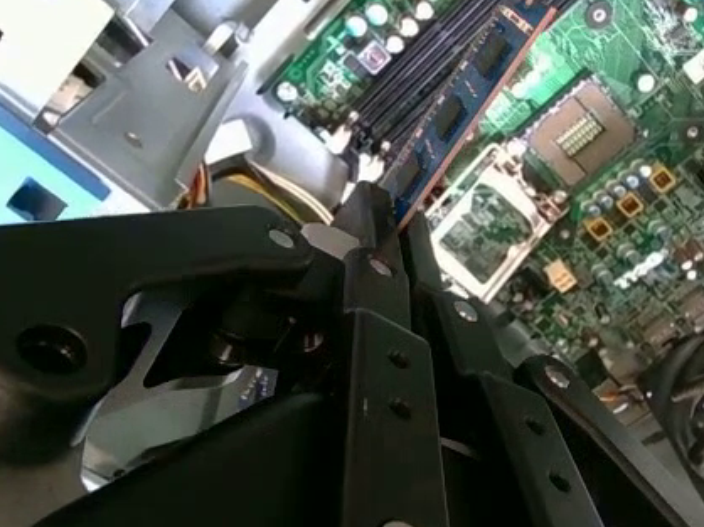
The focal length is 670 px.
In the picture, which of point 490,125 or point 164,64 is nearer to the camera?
point 164,64

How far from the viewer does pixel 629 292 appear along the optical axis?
0.354m

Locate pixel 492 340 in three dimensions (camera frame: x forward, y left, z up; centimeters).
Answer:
(11.8, -2.5, -1.4)

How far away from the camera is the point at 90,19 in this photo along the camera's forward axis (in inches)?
5.63

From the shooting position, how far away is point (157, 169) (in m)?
0.185

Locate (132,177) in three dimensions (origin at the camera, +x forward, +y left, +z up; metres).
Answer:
(0.172, 0.057, 0.022)

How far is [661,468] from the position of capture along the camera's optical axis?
100 mm

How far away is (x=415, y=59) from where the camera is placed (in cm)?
28.4

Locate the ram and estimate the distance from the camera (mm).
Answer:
[472, 86], 151 mm

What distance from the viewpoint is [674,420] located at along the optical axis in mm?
292

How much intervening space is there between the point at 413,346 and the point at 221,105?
0.162m

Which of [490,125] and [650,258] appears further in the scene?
[650,258]

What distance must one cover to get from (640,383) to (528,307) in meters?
0.068

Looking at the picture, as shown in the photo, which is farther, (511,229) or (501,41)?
(511,229)

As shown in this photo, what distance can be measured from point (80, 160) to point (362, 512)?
12.7 cm

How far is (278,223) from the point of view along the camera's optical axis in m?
0.115

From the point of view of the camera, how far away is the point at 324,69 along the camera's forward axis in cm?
29.3

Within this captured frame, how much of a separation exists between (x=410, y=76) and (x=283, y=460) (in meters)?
0.238
